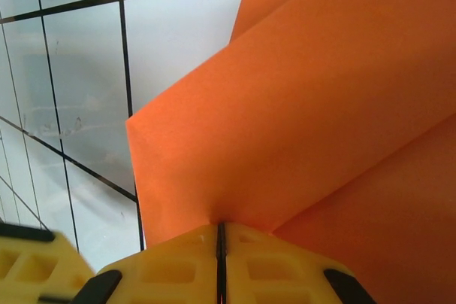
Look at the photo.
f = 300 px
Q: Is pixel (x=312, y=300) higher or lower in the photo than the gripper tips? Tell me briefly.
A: Pixel (x=312, y=300) is lower in the photo.
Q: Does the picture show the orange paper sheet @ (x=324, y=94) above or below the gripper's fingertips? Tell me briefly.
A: In the picture, the orange paper sheet @ (x=324, y=94) is above the gripper's fingertips.
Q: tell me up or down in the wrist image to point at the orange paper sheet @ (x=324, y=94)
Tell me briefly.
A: Up, in the camera frame.
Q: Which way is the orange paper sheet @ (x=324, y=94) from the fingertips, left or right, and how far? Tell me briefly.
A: About 0.9 inches to the right.
